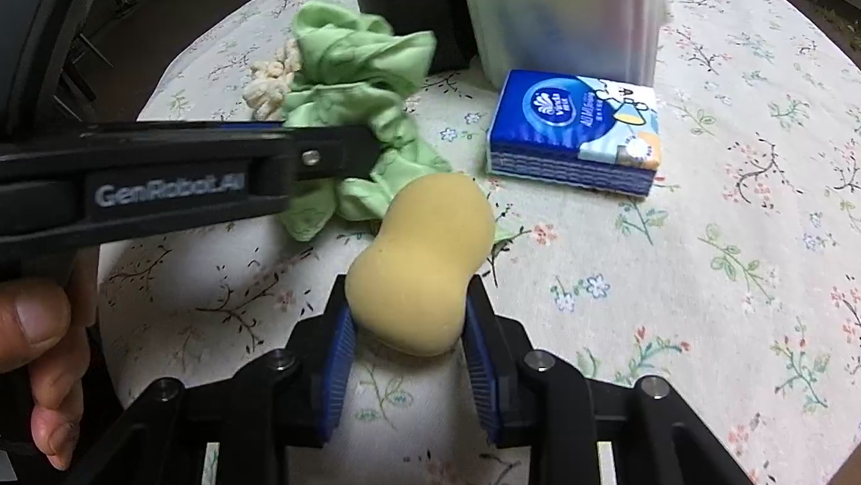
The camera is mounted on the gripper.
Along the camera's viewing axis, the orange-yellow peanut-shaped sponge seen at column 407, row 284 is 10.3cm out.
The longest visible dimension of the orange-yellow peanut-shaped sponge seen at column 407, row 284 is 5.3cm.
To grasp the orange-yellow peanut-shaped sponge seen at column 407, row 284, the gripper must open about 3.0cm.
